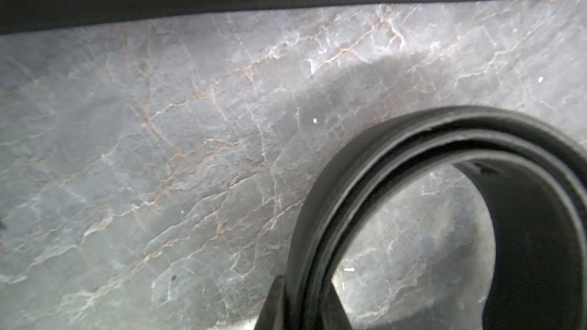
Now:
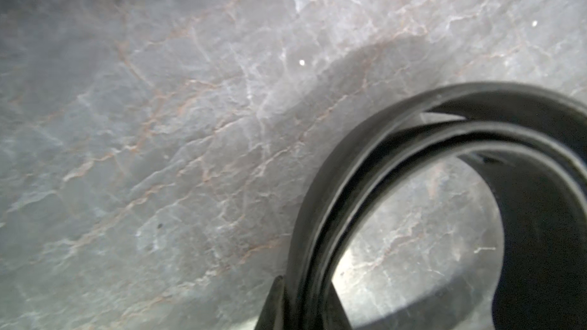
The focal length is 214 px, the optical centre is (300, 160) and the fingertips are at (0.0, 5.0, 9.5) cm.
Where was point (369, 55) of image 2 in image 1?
[379, 112]
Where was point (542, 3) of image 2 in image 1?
[548, 60]
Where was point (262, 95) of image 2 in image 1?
[276, 152]
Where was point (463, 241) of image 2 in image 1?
[467, 290]
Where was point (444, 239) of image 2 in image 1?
[449, 289]
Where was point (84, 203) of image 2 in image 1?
[103, 256]
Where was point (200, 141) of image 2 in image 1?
[215, 197]
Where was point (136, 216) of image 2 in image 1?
[151, 268]
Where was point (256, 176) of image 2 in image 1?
[267, 229]
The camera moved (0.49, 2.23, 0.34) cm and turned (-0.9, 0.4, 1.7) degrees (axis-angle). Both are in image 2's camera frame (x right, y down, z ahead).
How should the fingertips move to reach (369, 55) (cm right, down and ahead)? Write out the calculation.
Match in image 1: (379, 112)
Lens distortion: small
With the camera's turn undone = (379, 112) rotated by (0.9, -0.4, -1.7) degrees = (376, 106)
Parallax in y = 106 - 55 = 51 px
Pixels from centre = 106 - 160 = -54 px
Depth = (focal length * move down - pixels from centre * move ahead) / parallax = (214 * 2.23 - (-54) * 0.34) / 51 = (477.22 - (-18.36)) / 51 = 495.58 / 51 = 9.7 cm
Right of the camera ≈ 3.1 cm
Down from the camera ≈ -4.5 cm
Offset = (right, down, depth) - fingertips = (3.1, -4.5, 9.7) - (0.0, 5.0, 9.5) = (3.1, -9.5, 0.2) cm
Would the fingertips close on that exact spot? no
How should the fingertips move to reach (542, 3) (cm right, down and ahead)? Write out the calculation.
Match in image 1: (548, 60)
Lens distortion: small, but non-square pixels can throw off triangulation
Estimated depth ≈ 12.0 cm
Right of the camera ≈ 13.6 cm
Down from the camera ≈ -8.3 cm
Offset = (right, down, depth) - fingertips = (13.6, -8.3, 12.0) - (0.0, 5.0, 9.5) = (13.6, -13.3, 2.5) cm
Would the fingertips close on that exact spot? no
